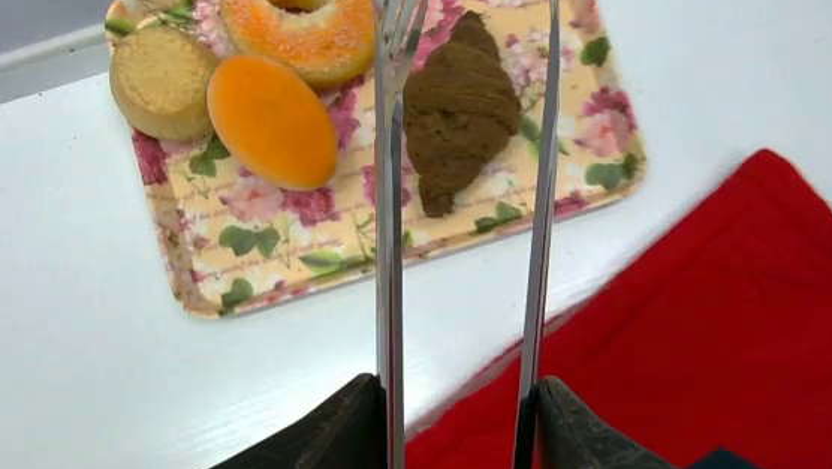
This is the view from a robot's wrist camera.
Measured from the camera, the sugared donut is 0.344 m away.
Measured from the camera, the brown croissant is 0.319 m away.
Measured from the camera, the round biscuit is 0.325 m away.
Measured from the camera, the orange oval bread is 0.317 m away.
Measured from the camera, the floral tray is 0.359 m away.
